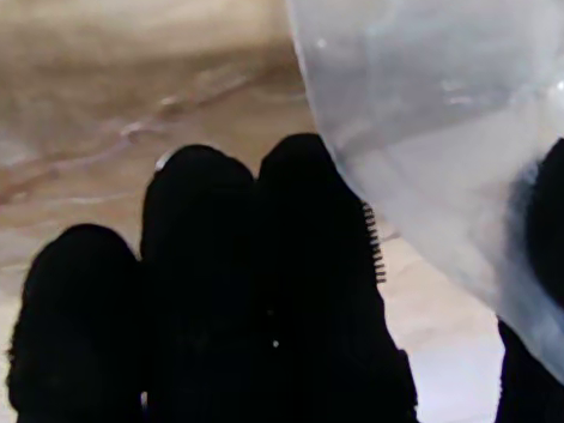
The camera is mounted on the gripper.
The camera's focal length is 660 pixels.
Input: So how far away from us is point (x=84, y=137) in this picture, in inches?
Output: Maybe 4.3 inches.
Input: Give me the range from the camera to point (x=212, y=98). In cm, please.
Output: That's 10.2 centimetres.
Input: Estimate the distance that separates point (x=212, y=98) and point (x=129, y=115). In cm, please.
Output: Best guess: 1.3 centimetres.
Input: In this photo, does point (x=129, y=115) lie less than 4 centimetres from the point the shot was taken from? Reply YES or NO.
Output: NO
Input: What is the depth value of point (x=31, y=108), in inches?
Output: It's about 3.9 inches away.
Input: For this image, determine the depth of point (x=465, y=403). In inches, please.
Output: I'd estimate 14.8 inches.
